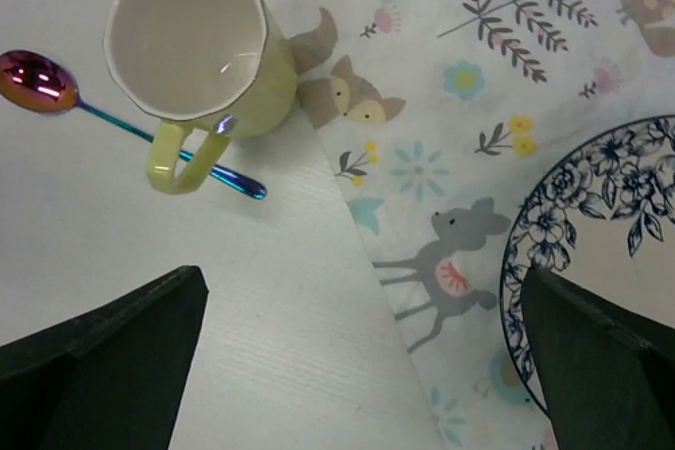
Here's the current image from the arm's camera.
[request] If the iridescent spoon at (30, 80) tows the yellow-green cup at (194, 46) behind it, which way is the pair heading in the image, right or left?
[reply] Left
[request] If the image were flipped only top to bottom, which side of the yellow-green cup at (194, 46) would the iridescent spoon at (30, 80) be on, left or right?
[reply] Left
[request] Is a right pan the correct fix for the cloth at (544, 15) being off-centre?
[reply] Yes
